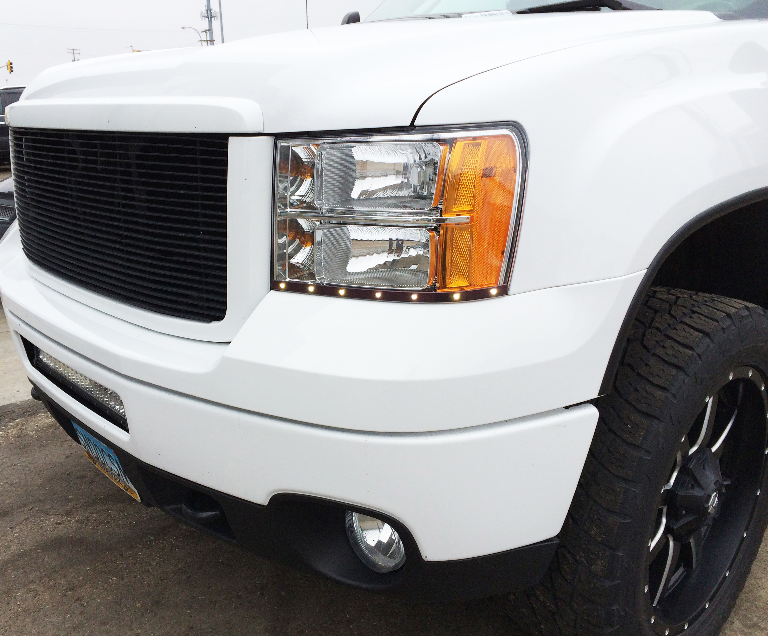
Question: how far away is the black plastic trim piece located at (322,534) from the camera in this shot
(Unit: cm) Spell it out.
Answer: one hundred ninety-six centimetres

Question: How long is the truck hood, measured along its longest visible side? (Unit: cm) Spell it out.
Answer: one hundred thirty-five centimetres

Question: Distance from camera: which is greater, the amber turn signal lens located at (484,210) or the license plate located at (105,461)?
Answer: the license plate

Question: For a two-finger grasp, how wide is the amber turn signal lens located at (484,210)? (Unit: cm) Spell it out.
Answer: twelve centimetres

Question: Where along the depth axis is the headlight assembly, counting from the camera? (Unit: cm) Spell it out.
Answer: one hundred seventy-eight centimetres

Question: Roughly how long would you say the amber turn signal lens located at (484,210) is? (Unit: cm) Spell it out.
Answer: twenty-seven centimetres

